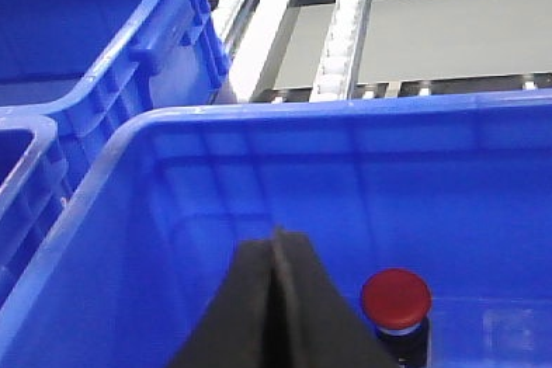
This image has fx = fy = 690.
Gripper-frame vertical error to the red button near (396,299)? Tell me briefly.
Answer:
About 16.8 centimeters down.
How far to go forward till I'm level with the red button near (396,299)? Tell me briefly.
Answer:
Approx. 22.5 centimeters.
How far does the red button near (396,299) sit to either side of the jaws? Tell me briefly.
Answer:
Roughly 7.1 centimeters right.
